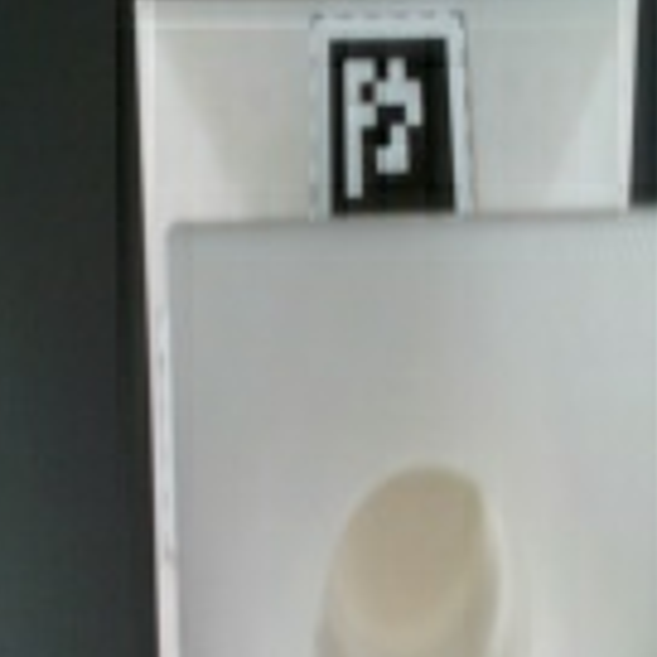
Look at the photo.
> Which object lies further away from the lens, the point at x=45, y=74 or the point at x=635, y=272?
The point at x=45, y=74.
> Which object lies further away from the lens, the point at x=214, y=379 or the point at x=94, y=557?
The point at x=94, y=557.
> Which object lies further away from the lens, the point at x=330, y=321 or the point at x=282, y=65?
The point at x=282, y=65.
